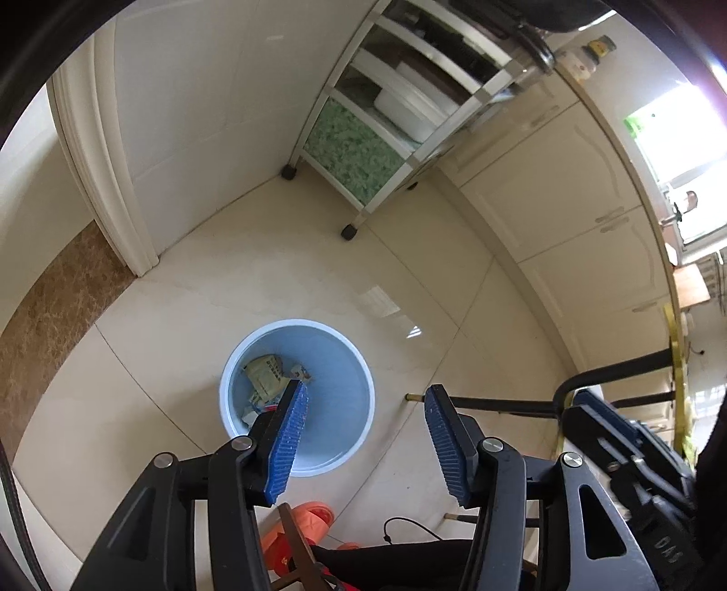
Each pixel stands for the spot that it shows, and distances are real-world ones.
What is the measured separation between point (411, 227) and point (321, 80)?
61.9cm

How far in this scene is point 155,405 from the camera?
1.743 feet

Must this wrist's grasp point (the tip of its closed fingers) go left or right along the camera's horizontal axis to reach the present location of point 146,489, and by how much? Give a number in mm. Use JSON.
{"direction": "left", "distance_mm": 58}

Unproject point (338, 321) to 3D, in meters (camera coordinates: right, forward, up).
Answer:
(-0.076, 0.798, -0.005)

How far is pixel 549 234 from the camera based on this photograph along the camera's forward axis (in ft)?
3.136

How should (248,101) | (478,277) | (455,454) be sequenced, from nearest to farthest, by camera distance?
(455,454), (248,101), (478,277)

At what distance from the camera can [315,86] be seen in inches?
20.03

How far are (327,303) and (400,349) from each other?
0.264 m

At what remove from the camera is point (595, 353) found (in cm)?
114.2

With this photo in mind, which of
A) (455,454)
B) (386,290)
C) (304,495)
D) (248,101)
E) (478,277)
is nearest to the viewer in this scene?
(455,454)

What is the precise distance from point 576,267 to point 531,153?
50.9cm

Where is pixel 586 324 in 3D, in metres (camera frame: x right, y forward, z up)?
(1.069, 1.088, -0.024)

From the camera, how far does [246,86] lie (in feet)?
1.171

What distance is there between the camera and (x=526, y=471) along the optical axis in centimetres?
6.6

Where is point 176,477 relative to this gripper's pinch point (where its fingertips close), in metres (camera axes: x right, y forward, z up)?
(-0.052, -0.073, -0.009)

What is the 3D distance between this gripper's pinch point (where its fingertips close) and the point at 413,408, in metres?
0.755

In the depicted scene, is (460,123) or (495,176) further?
(495,176)

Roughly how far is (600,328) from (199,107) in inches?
64.18

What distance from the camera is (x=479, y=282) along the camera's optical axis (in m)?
1.101

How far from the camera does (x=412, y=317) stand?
2.987 ft

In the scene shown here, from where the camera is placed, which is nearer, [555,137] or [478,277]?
[555,137]

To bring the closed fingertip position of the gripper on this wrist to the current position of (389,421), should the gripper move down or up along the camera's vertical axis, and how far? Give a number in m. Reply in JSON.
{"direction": "down", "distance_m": 0.258}

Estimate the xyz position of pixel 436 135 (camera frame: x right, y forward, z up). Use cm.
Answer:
(15.9, 53.3, 41.0)

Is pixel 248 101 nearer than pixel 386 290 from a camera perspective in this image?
Yes

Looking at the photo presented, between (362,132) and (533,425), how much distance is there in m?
1.291

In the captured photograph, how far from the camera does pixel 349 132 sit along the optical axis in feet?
2.108

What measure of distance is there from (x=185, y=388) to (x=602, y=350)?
173.4 centimetres
